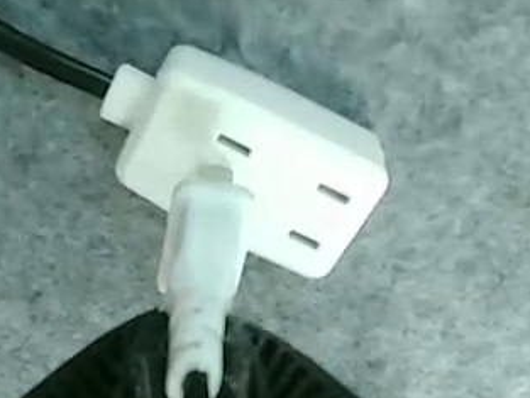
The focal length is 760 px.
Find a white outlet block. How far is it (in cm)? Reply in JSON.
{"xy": [312, 168], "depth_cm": 13.8}
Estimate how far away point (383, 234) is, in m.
0.169
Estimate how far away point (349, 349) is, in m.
0.186
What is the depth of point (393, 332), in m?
0.184
